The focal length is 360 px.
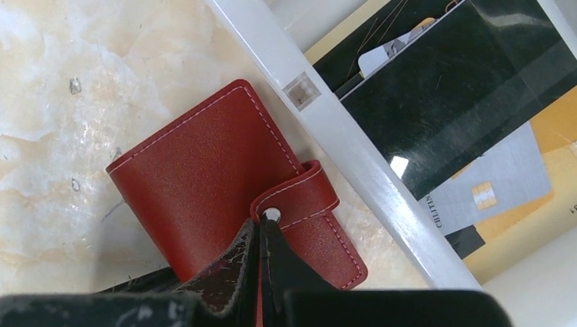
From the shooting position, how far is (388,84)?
0.150 meters

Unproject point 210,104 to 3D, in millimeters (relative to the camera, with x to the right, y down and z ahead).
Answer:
(-33, -25, 150)

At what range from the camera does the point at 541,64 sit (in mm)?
148

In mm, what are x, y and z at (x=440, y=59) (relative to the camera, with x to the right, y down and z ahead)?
(61, -41, 148)

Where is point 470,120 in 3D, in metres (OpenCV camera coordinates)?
(0.075, -0.018, 0.152)

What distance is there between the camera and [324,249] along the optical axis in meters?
0.159

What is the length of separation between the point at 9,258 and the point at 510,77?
0.250 m

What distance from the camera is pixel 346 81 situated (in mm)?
155

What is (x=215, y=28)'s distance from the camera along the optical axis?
15.9cm

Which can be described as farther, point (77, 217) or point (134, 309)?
point (77, 217)

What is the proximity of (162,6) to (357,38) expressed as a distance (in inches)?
3.39

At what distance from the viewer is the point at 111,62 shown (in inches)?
6.36

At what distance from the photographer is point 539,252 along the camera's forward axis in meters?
0.167

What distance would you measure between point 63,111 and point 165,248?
0.081 metres

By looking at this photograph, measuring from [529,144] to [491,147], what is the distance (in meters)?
0.016

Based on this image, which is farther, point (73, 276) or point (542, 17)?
point (73, 276)

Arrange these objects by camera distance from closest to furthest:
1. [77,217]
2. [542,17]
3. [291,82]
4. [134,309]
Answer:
[134,309] < [291,82] < [542,17] < [77,217]

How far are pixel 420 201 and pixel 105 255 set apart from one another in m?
0.154

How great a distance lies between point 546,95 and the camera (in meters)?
0.150

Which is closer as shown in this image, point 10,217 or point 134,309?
point 134,309

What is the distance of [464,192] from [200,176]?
11.4 centimetres

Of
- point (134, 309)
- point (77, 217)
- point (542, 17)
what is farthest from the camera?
point (77, 217)

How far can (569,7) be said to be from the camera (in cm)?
15.6
